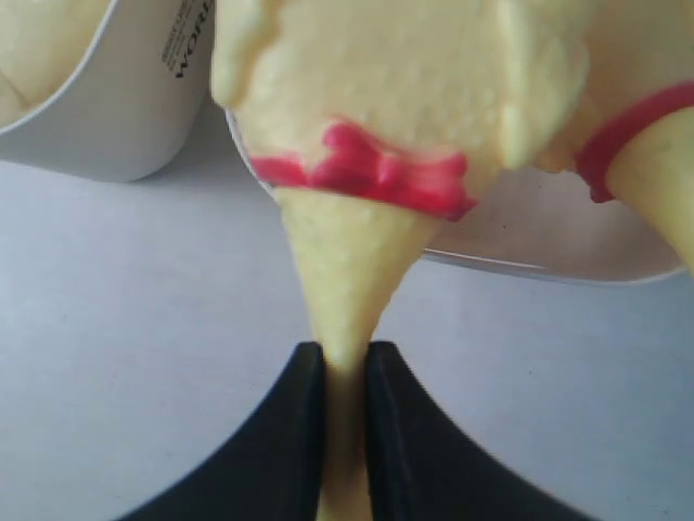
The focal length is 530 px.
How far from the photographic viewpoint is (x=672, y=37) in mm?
160

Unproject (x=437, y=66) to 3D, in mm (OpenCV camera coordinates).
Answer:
(15, -27, 85)

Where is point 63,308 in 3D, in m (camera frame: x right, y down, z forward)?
(-0.162, 0.041, 0.309)

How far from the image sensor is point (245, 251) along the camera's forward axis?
31.2 centimetres

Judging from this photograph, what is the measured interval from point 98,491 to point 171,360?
3.24 inches

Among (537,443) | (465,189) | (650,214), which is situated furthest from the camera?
(537,443)

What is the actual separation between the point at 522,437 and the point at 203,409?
0.182m

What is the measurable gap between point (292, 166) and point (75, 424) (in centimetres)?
28.7

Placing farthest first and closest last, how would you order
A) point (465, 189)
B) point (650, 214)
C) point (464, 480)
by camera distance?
1. point (650, 214)
2. point (465, 189)
3. point (464, 480)

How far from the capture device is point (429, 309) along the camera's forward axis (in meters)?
0.310

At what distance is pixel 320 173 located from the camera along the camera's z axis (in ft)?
0.281

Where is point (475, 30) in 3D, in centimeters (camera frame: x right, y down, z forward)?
(2.0, -3.2, 8.4)

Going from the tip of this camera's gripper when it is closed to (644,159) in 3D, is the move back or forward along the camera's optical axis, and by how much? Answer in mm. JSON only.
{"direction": "forward", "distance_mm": 40}

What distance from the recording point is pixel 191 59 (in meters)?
0.262

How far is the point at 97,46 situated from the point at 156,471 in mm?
236

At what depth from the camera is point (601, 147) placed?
0.168m

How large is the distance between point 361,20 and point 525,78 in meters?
0.028

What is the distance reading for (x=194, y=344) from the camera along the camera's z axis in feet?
1.013

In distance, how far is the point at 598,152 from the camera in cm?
17.0

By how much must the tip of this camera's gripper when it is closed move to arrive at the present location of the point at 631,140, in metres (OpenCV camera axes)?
(0.087, -0.061, 0.042)

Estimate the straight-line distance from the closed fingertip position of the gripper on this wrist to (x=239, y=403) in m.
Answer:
0.206

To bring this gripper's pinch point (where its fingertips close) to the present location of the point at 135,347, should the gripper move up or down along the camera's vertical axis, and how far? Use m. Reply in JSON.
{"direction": "down", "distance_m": 0.031}

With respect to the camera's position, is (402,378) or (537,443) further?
(537,443)

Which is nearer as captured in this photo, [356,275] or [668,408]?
[356,275]

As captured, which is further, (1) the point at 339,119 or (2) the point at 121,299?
(2) the point at 121,299

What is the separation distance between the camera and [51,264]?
310 mm

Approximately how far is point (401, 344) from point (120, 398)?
0.163 m
